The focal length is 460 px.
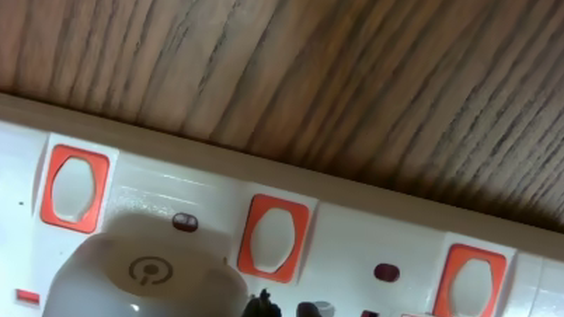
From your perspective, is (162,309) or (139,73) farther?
(139,73)

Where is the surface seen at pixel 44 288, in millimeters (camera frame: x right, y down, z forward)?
(-68, 37, 132)

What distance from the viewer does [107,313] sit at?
0.305 ft

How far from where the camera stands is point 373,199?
0.125 meters

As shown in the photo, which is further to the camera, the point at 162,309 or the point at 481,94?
the point at 481,94

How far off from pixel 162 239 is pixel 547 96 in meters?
0.110

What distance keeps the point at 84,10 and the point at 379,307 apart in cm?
11.4

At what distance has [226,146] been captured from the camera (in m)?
0.136

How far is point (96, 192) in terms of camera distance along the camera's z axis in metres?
0.120

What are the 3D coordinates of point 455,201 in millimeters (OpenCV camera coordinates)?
(52, 13, 136)

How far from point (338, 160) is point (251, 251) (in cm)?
3.7

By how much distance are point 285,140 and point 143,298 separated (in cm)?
6.0

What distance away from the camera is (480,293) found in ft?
0.393

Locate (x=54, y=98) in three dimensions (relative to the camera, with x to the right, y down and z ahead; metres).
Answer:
(-0.067, -0.018, 0.136)

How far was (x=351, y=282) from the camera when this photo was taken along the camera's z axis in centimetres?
12.1

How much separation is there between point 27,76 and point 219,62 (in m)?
0.058

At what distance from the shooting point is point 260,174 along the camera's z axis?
123 mm

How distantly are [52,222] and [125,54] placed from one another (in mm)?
50

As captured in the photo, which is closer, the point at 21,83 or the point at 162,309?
the point at 162,309

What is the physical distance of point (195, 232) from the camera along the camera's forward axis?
0.120 meters

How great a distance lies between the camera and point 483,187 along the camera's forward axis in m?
0.134
